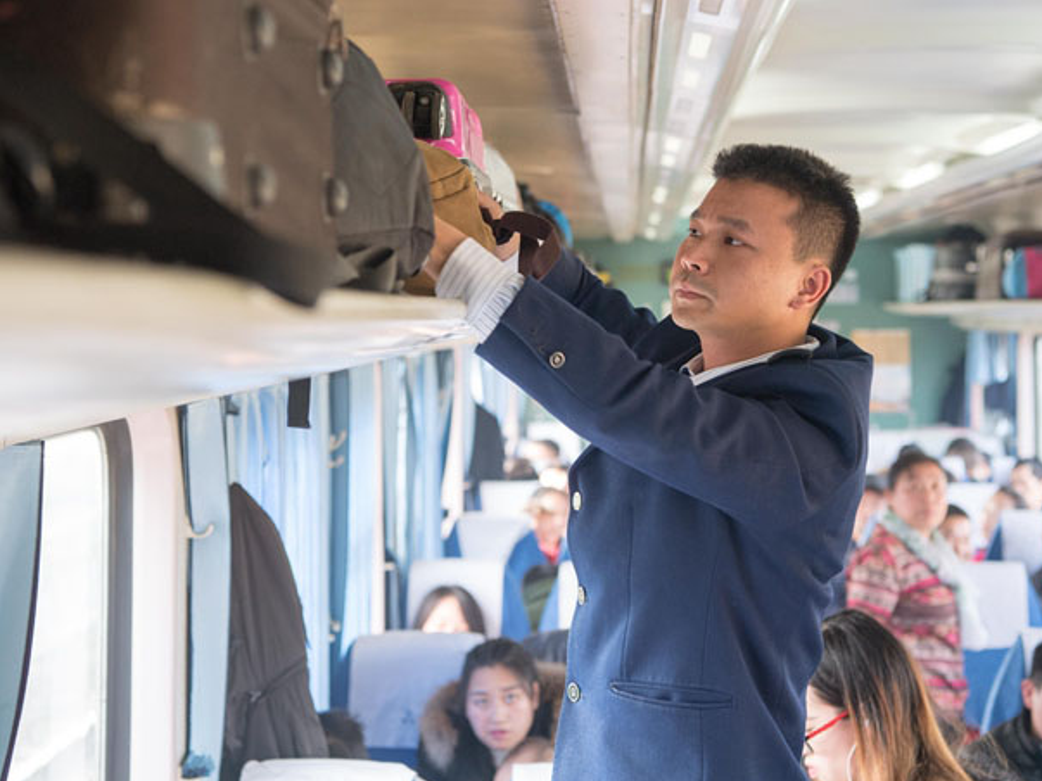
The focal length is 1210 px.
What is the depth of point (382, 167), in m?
1.16
